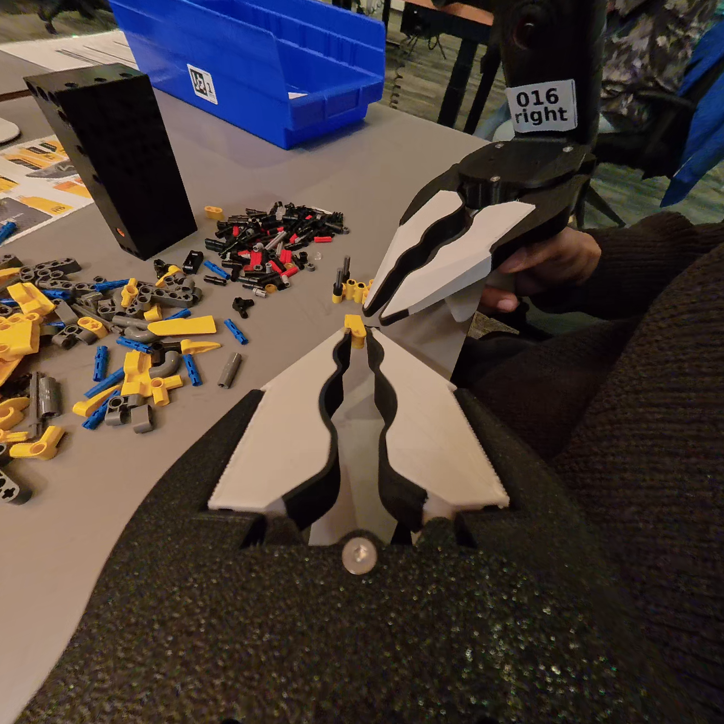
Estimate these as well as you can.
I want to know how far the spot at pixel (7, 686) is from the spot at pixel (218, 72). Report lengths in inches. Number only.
20.3
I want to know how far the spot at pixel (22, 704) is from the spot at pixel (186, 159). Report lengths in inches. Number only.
16.5
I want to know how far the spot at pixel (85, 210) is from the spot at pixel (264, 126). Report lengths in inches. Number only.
8.8
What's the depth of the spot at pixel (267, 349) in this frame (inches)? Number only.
8.3
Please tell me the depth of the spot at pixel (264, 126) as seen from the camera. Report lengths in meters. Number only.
0.371
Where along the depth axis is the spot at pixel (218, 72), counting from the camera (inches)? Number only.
13.9
